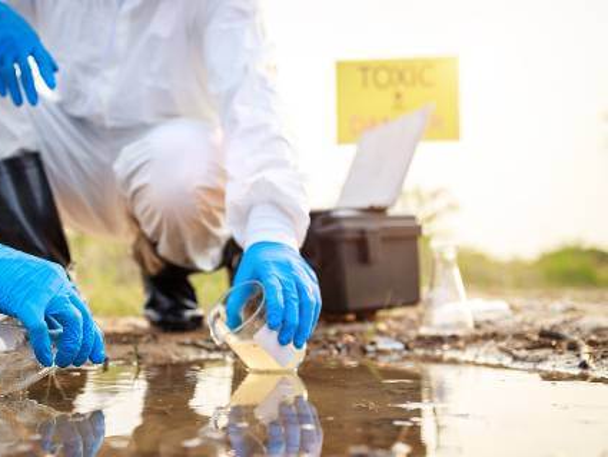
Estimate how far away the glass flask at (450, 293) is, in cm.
241.0
